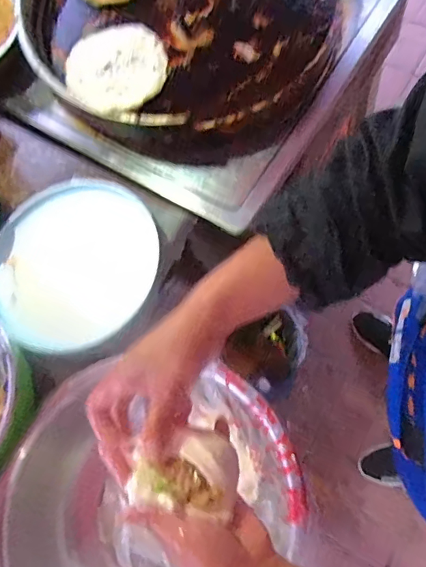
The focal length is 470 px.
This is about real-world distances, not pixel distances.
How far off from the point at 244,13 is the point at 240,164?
0.285m

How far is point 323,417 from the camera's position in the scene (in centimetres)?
129.2

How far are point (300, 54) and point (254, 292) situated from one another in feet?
1.974

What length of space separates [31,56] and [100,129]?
0.148 meters

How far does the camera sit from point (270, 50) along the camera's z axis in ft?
2.721

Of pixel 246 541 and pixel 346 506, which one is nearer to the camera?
pixel 246 541

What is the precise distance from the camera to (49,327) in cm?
73.2

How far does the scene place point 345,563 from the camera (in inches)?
43.70

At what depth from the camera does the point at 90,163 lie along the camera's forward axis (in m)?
0.854

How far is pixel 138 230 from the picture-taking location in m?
0.740

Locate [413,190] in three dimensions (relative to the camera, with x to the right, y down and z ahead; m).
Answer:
(0.134, -0.062, 0.305)

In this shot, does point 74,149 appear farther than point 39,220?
Yes

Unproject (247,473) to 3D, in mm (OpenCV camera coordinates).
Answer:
(47, 255, 620)

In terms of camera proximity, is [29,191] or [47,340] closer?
[47,340]

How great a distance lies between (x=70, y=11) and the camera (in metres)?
0.935

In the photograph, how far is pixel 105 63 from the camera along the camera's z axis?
33.65 inches

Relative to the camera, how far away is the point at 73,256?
0.755 meters

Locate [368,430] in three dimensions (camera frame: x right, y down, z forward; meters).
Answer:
(0.435, 0.412, 1.261)

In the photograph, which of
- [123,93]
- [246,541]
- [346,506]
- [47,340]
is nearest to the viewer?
[246,541]

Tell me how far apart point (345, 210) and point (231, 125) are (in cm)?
48.0

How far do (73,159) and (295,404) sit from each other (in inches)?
33.62

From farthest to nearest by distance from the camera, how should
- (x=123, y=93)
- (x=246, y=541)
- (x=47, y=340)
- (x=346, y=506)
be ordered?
(x=346, y=506)
(x=123, y=93)
(x=47, y=340)
(x=246, y=541)

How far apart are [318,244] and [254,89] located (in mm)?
566
